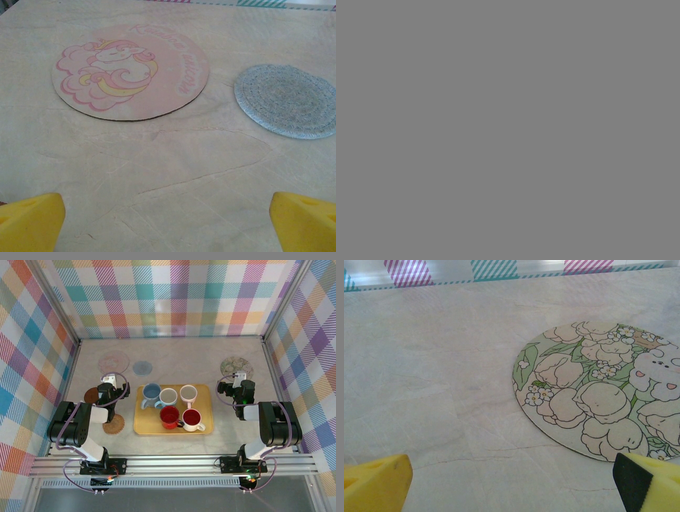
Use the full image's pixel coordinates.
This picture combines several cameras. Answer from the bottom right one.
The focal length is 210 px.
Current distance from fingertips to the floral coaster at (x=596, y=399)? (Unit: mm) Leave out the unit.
125
